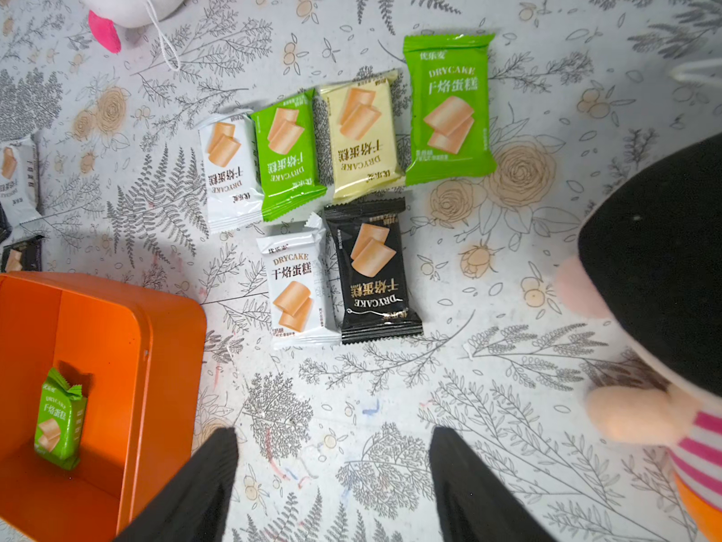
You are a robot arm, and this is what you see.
**Question:** How far into the scene is pixel <83, 315>, counting from the camera (mm)?
**Answer:** 274 millimeters.

**Question:** How far into the scene is pixel <504, 74>, counting from the camera (mm)?
**Answer:** 199 millimeters.

**Question:** How far into the scene is pixel <101, 341>, counting from the camera (mm)?
**Answer:** 268 millimeters.

**Question:** How far into the scene is pixel <338, 330>, counting from the camera (mm)?
**Answer:** 211 millimeters.

**Question:** How far into the scene is pixel <443, 114>, counting from the camera (mm)?
**Answer:** 188 millimeters.

**Question:** How far into the scene is pixel <520, 317>, counting from the camera (mm)?
**Answer:** 194 millimeters.

